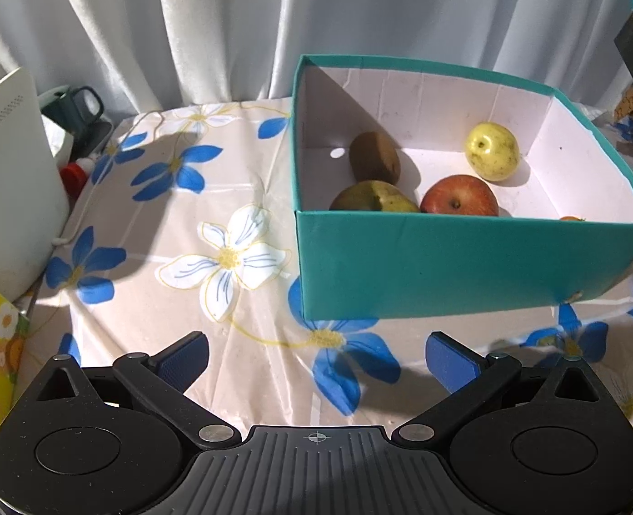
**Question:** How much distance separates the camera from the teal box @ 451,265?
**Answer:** 7.2 in

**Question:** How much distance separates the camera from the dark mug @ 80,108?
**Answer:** 14.6 in

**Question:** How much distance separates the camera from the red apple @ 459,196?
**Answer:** 9.5 in

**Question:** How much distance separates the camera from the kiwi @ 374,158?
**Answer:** 11.4 in

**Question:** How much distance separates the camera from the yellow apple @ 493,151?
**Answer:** 11.5 in

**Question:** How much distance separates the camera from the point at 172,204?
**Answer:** 12.2 in

